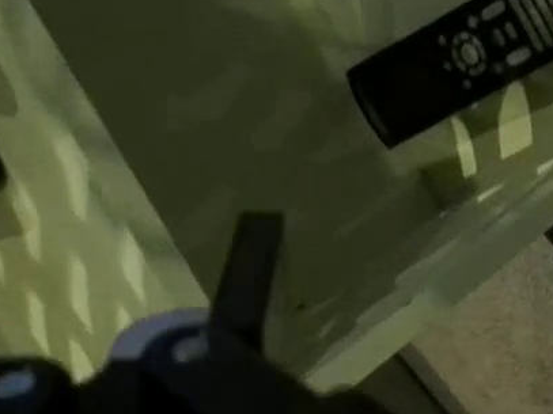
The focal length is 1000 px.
- What's the camera's distance to the point at (148,255), in cm? No need to be exact. Digits only.
= 34
- How far is the black remote @ (493,42) from where the picture was taken, in cm? No need to be exact. Digits only.
= 56
- What depth would a depth sensor at the camera report for the point at (207,200), in cm? No need to be exact. Digits only.
= 63
- Need depth of the point at (336,178) from the camera. (in cm) No need to be exact. Digits only.
= 67
